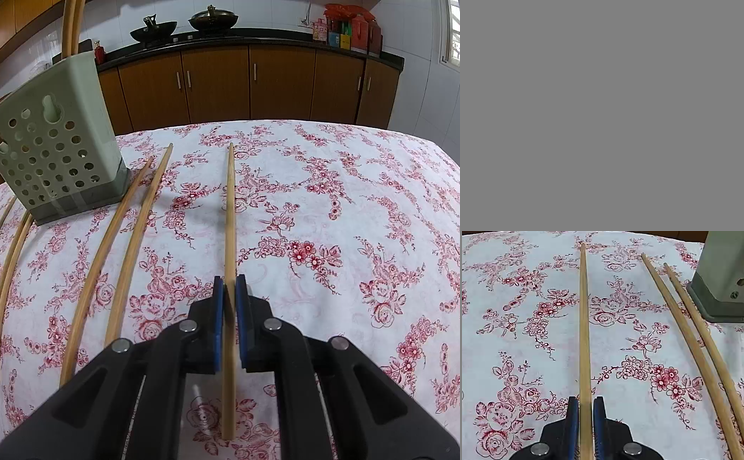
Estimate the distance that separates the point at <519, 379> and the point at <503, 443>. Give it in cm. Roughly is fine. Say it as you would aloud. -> Four centimetres.
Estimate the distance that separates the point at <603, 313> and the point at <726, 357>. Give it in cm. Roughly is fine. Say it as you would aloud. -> Eleven centimetres.
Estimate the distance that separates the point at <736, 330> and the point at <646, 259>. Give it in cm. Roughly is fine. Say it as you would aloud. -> Twelve centimetres.
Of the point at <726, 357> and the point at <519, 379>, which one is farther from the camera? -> The point at <726, 357>.
